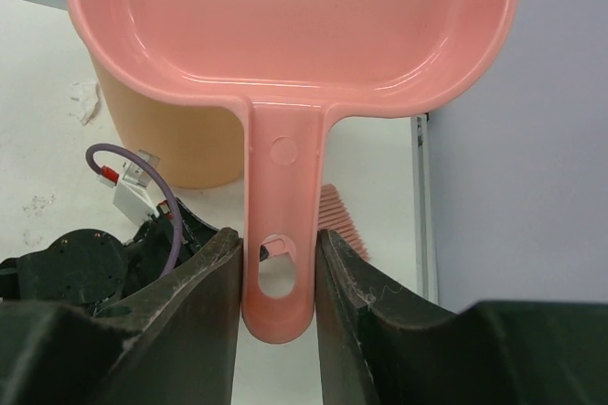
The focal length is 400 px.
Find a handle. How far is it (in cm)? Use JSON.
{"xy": [286, 133], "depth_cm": 12.6}
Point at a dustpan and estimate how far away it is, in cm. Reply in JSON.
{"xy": [303, 46], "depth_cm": 14.5}
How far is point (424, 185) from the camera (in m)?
0.654
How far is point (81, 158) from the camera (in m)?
0.544
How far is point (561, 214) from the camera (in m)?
0.397
